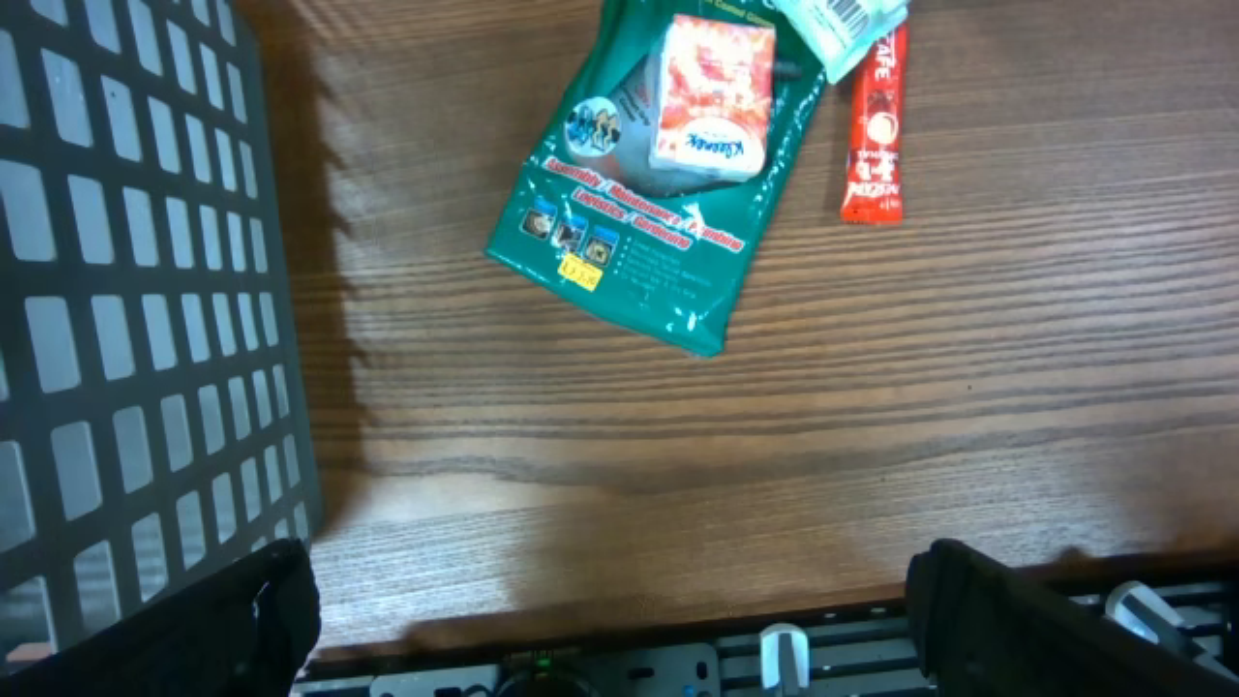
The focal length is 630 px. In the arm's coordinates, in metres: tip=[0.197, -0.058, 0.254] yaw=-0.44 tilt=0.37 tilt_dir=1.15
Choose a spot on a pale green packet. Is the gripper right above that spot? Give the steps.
Pale green packet: at (845, 35)
Going straight down, the gripper lands at: (622, 369)
Gap right in the picture ≈ 0.109 m
Gap up in the picture ≈ 0.174 m
Picture right, in the arm's axes = (cos(yaw), sin(yaw)) = (cos(-0.44), sin(-0.44)) = (0.905, -0.426)
Picture up, in the arm's axes = (-sin(yaw), cos(yaw)) = (0.426, 0.905)
Move = gap right × picture right + gap up × picture up = 0.109 × (0.905, -0.426) + 0.174 × (0.426, 0.905) = (0.173, 0.111) m
Goal = tip + move = (0.197, -0.058) + (0.173, 0.111) = (0.370, 0.053) m
Distance to move = √(0.173² + 0.111²) = 0.206 m
Lined up (within 0.02 m)? 0.206 ≥ 0.02, so no
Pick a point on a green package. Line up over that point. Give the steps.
Green package: at (626, 231)
Going straight down, the gripper lands at: (622, 369)
Gap right in the picture ≈ 0.001 m
Gap up in the picture ≈ 0.077 m
Picture right, in the arm's axes = (cos(yaw), sin(yaw)) = (cos(-0.44), sin(-0.44)) = (0.905, -0.426)
Picture up, in the arm's axes = (-sin(yaw), cos(yaw)) = (0.426, 0.905)
Move = gap right × picture right + gap up × picture up = 0.001 × (0.905, -0.426) + 0.077 × (0.426, 0.905) = (0.034, 0.069) m
Goal = tip + move = (0.197, -0.058) + (0.034, 0.069) = (0.231, 0.011) m
Distance to move = √(0.034² + 0.069²) = 0.077 m
Lined up already (within 0.02 m)? 0.077 ≥ 0.02, so no
